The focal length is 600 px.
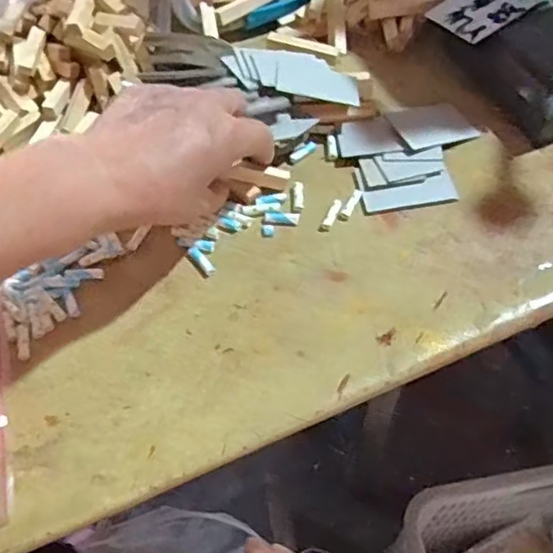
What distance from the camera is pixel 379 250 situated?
0.396m

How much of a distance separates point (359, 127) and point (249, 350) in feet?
0.644

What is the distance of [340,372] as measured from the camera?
346mm

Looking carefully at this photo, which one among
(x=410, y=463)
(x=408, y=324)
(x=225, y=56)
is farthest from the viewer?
(x=410, y=463)

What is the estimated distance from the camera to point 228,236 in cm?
40.5

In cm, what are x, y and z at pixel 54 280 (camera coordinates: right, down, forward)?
(-14.3, 0.3, 38.1)

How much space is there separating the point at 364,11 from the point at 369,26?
1.3cm

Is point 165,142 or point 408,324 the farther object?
point 408,324

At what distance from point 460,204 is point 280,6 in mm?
245

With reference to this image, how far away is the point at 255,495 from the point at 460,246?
71.3 cm

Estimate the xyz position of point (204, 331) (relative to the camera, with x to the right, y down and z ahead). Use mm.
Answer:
(-44, 33, 364)

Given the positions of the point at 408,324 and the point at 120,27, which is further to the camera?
the point at 120,27

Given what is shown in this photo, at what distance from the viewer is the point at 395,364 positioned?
1.137 feet

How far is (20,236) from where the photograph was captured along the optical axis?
267 millimetres

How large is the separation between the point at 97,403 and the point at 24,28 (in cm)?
31.9

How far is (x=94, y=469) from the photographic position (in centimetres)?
31.7

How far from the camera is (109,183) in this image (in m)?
0.295

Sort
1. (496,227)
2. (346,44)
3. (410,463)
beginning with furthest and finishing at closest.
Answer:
(410,463)
(346,44)
(496,227)

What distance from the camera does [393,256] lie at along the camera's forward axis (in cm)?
39.2

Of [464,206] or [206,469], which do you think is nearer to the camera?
[206,469]

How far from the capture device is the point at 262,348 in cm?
35.6

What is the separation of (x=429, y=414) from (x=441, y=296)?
783mm

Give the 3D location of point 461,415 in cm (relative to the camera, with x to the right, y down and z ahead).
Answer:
(32.5, 24.6, 107.7)
